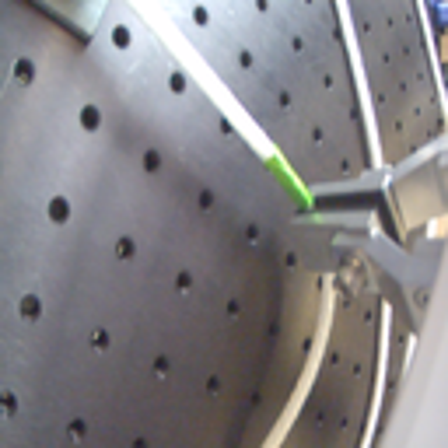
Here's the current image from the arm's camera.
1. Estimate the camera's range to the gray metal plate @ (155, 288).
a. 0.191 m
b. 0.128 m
b
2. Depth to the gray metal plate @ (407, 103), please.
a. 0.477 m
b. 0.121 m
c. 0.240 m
c
